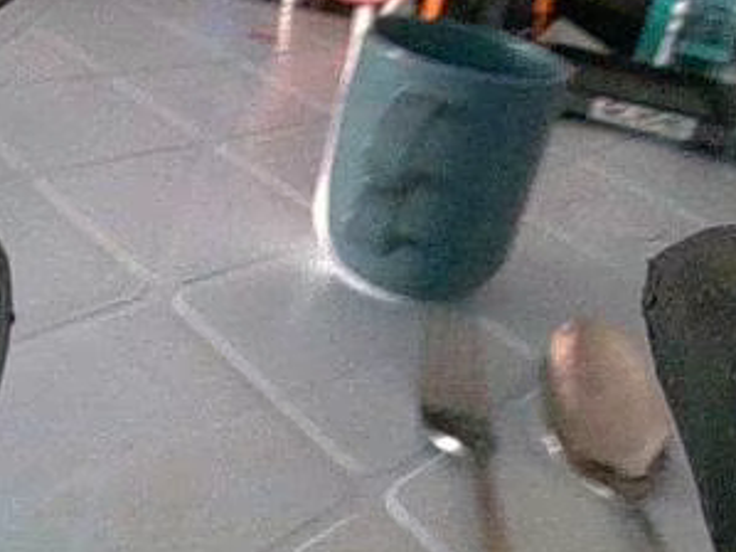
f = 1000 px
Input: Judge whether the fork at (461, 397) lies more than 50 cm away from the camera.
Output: nope
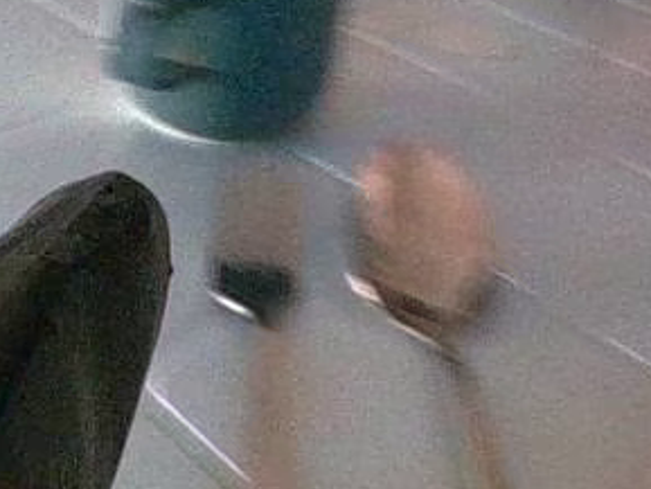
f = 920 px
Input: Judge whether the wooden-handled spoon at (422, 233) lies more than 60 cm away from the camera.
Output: nope
